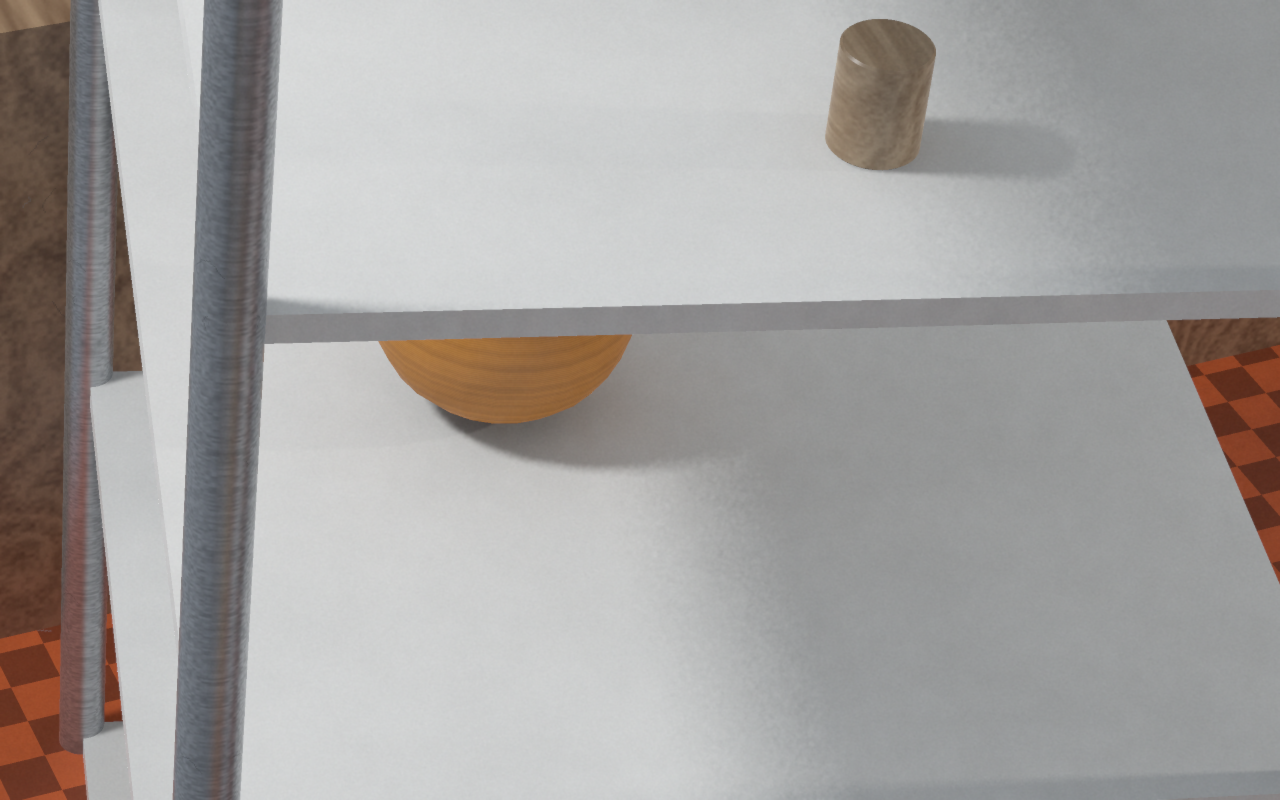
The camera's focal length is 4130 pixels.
Q: Guess how far the cylinder at (880, 94) is from the lens. Give it in mm.
A: 783 millimeters
Q: What's the distance from my viewpoint to the spot at pixel (47, 605), in mm?
A: 1266 millimeters
Q: I want the one farther from the camera, the spot at pixel (837, 566) or the spot at pixel (22, 743).
A: The spot at pixel (22, 743)
Q: Distance of the spot at pixel (707, 475) from camera < 2000 millimeters? Yes or no?
A: Yes
Q: Which is further into the scene, the spot at pixel (1185, 766) or the spot at pixel (3, 555)?
A: The spot at pixel (3, 555)
